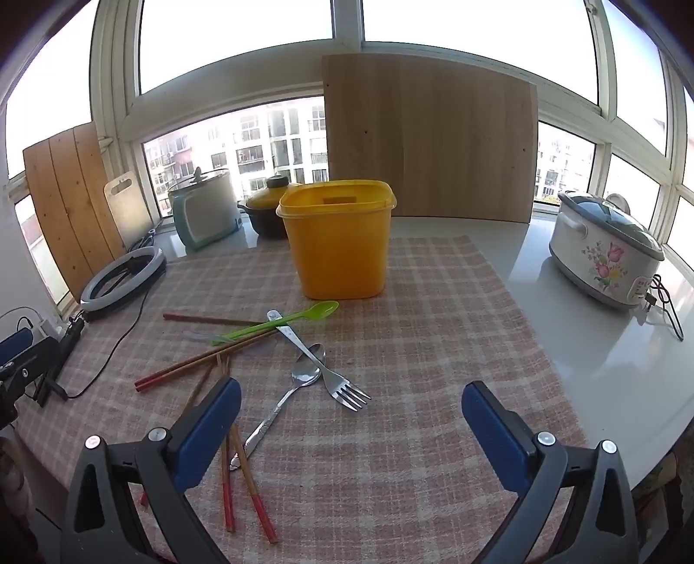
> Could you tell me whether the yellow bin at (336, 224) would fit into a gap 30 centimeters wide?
yes
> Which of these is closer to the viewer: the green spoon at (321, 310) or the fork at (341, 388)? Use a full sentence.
Depth-wise, of the green spoon at (321, 310) and the fork at (341, 388), the nearer is the fork.
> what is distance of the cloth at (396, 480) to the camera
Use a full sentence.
The camera sees the cloth at (396, 480) at a depth of 18.7 centimeters.
